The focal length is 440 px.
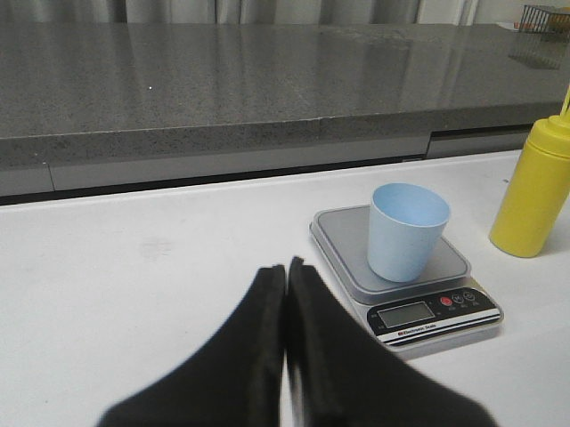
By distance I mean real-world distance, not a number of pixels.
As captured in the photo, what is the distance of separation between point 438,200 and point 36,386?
40.3 centimetres

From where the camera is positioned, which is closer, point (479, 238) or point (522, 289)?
point (522, 289)

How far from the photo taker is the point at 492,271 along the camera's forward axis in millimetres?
532

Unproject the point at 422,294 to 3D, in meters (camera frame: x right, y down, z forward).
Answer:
(0.144, 0.106, 0.463)

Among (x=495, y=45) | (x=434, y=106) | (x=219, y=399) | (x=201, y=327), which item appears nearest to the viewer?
(x=219, y=399)

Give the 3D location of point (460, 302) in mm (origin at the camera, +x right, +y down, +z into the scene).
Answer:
(183, 113, 459)

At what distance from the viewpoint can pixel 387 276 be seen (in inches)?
17.71

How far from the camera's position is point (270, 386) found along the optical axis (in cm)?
7.4

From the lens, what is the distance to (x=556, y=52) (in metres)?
1.104

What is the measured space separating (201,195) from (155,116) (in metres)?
0.127

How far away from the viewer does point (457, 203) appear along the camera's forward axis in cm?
65.8

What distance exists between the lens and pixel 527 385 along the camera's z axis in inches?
15.87

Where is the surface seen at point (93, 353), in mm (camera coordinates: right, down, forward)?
(-175, 146, 402)

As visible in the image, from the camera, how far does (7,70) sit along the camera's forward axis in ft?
2.396

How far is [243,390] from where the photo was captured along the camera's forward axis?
0.209 feet

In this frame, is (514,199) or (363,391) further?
(514,199)

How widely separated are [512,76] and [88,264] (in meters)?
0.856

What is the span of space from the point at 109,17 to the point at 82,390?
960 mm

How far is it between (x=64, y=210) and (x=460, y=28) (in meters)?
1.189

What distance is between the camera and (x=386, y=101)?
0.729m

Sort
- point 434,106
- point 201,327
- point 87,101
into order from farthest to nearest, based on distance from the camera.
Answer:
point 434,106, point 87,101, point 201,327

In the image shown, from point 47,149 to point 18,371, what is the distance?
0.281 m

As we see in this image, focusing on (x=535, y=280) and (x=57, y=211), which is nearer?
(x=535, y=280)
